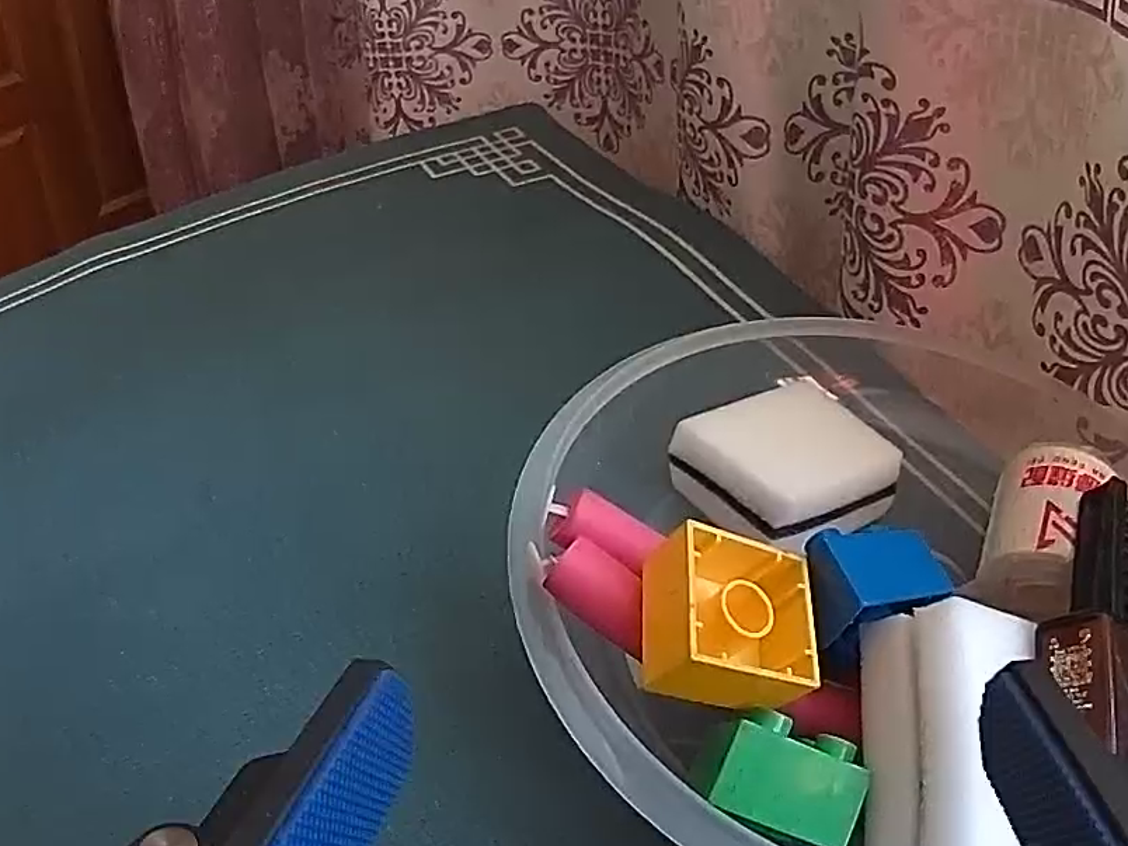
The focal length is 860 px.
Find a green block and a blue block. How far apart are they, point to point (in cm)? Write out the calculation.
Green block: pixel (797, 777), depth ≈ 16.7 cm
Blue block: pixel (881, 578), depth ≈ 18.6 cm
Offset across the image ≈ 4.4 cm
Depth offset = 18.6 - 16.7 = 1.9 cm
Distance = √(offset across the image² + depth offset²) = √(4.4² + 1.9²) = 4.8 cm
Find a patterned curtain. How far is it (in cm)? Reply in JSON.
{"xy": [1127, 136], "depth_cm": 23.6}
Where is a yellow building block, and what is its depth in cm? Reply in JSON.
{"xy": [734, 613], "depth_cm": 17.5}
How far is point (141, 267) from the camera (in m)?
0.408
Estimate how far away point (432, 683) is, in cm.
23.1
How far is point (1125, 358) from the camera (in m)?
0.277
